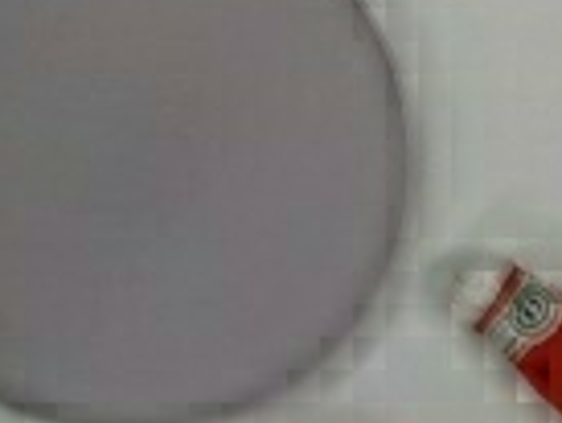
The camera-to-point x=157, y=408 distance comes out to 22.3 inches.
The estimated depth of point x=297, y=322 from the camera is 22.2 inches.
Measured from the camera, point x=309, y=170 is 22.4 inches away.
